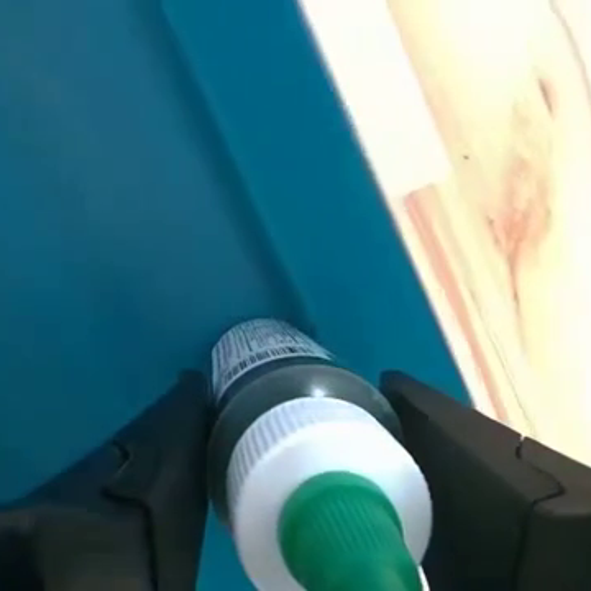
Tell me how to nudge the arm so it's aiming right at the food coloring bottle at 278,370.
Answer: 5mm to the left, 13mm up
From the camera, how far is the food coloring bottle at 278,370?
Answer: 89mm
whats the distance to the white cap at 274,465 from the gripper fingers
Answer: 39mm
